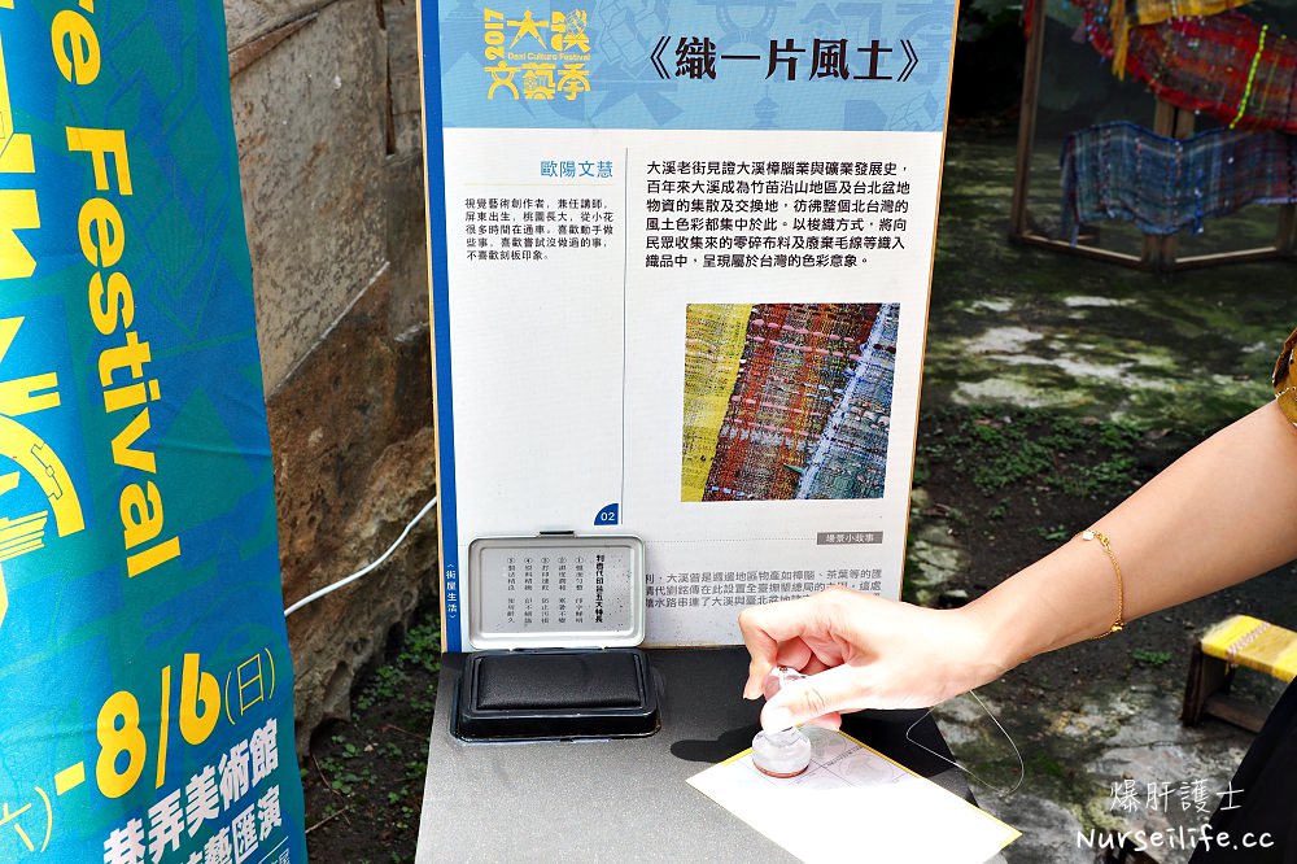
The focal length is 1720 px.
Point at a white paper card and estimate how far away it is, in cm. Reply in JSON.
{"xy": [855, 807], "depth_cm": 76.5}
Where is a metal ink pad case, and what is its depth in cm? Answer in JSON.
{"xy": [555, 641], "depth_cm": 85.8}
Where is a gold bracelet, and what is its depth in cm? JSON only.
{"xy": [1119, 583], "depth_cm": 72.0}
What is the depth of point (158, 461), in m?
0.78
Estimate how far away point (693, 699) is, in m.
0.84
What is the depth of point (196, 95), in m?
0.78
